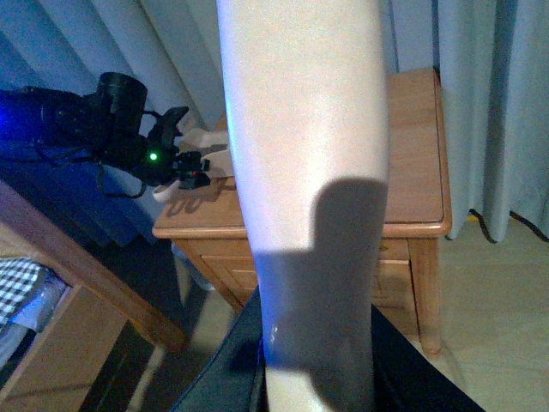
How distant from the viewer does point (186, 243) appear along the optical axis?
0.614 metres

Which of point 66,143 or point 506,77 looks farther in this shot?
point 506,77

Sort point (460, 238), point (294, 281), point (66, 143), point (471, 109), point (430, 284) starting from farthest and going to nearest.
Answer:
point (460, 238) → point (471, 109) → point (430, 284) → point (66, 143) → point (294, 281)

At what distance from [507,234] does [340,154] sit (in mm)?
980

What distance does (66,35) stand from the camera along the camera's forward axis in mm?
703

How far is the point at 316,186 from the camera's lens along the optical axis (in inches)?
2.63

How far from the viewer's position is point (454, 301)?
790mm

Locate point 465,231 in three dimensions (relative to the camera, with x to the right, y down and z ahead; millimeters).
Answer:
(512, 57, 907)

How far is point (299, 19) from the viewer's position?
67 millimetres

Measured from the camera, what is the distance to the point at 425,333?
642 mm

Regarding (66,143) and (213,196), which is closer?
(66,143)

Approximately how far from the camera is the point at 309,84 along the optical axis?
0.067 metres

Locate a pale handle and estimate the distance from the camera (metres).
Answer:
(301,130), 0.068 metres

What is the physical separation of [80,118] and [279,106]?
1.208 feet

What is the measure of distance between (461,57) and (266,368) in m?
0.674

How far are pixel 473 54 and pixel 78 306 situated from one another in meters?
0.910

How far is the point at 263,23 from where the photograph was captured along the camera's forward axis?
69 mm

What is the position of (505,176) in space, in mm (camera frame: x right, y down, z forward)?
(490, -71, 715)
